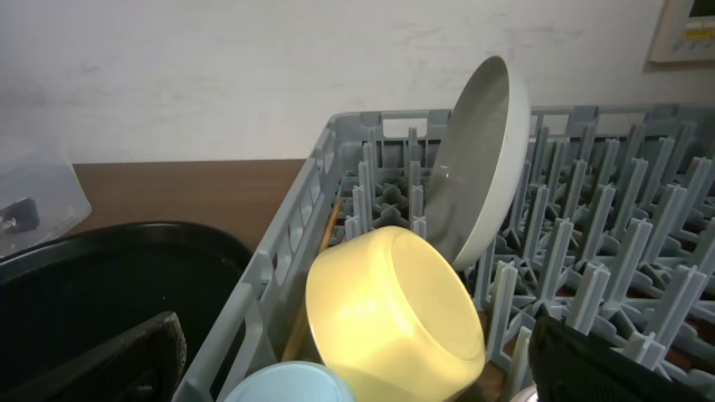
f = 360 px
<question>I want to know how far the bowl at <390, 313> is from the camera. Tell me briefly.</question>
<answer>Approximately 159 millimeters.</answer>
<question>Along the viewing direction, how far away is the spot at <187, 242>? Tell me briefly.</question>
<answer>433 millimeters from the camera.</answer>
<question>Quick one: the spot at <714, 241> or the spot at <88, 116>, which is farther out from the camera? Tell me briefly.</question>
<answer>The farther one is the spot at <88, 116>.</answer>
